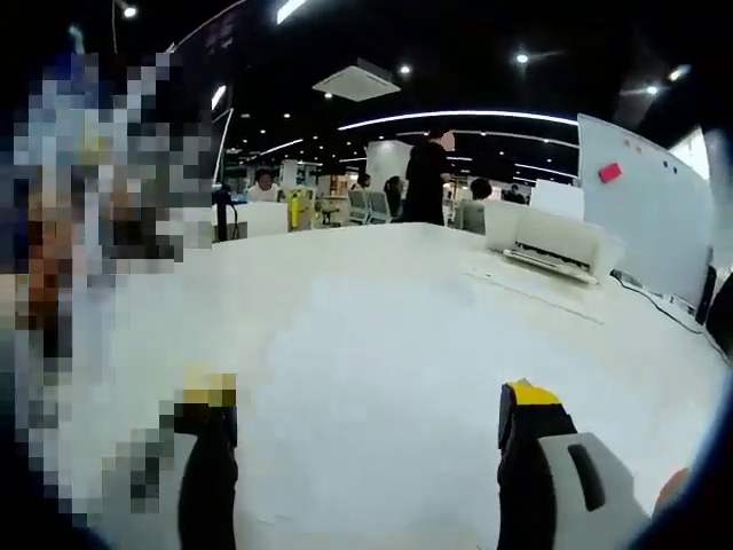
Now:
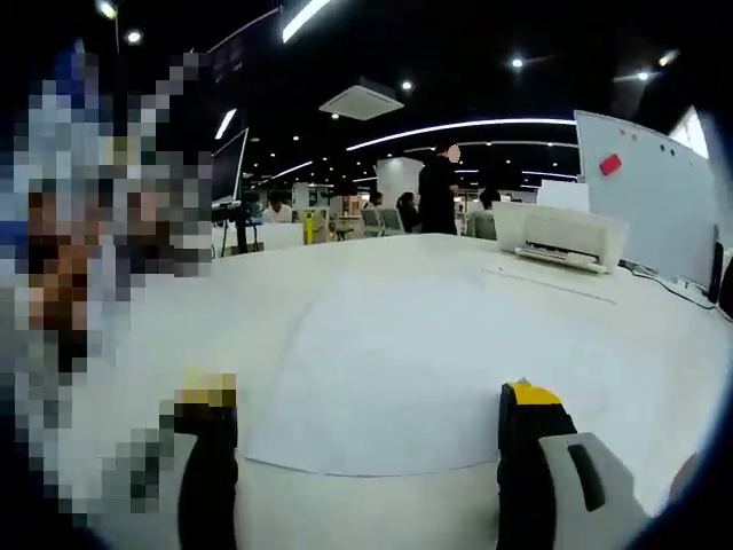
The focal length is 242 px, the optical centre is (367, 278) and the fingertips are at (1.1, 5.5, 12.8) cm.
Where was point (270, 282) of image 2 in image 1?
[256, 274]
